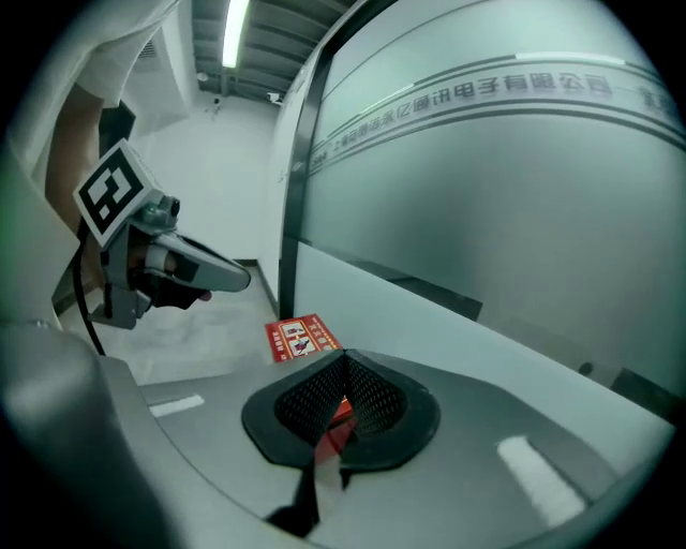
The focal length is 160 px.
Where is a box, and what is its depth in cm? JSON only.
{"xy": [301, 337], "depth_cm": 46.2}
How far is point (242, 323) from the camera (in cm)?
130.8
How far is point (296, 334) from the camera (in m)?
0.47
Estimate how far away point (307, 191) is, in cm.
96.7
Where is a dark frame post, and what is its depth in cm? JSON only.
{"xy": [295, 183], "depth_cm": 98.2}
